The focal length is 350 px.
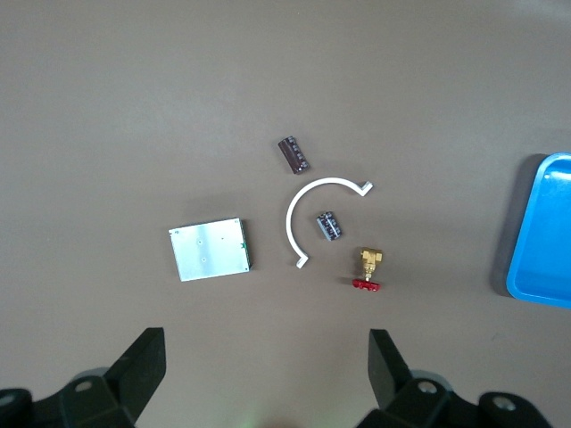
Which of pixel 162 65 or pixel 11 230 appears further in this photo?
pixel 11 230

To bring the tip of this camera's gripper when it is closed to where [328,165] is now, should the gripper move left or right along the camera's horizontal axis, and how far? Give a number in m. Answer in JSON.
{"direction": "right", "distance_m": 0.083}

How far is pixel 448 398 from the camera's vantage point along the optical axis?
0.329 ft

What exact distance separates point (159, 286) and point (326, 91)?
483mm

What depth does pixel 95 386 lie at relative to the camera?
104mm

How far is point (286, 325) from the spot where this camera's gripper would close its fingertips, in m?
0.532

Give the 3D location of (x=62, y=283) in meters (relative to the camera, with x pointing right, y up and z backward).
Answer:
(-0.450, -0.132, -0.684)

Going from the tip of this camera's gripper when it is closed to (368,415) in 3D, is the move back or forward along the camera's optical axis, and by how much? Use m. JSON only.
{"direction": "back", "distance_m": 0.080}

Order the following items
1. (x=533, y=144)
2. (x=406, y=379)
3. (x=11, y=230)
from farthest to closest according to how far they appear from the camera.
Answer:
(x=11, y=230) > (x=533, y=144) > (x=406, y=379)

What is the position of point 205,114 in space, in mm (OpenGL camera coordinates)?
(-148, 185, -618)

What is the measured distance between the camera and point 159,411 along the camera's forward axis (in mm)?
720

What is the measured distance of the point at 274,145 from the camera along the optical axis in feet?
2.038

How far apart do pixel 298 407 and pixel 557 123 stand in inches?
28.09

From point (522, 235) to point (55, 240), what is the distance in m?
0.860

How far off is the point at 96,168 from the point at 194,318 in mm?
341

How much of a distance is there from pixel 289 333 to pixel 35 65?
2.240 ft

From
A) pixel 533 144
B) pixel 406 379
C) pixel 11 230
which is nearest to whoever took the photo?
pixel 406 379

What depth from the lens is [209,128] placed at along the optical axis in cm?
62.2

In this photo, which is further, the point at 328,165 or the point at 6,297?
the point at 6,297

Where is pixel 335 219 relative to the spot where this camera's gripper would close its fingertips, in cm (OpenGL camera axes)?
(9.8, 5.9, -47.1)

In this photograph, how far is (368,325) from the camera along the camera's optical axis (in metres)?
0.666

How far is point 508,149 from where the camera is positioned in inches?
23.65

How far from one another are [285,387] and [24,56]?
792 mm

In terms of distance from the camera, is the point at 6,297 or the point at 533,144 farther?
the point at 6,297

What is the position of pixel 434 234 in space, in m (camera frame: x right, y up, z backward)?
(0.267, -0.030, -0.632)

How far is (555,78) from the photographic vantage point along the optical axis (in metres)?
0.579

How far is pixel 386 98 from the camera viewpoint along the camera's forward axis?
59.8cm
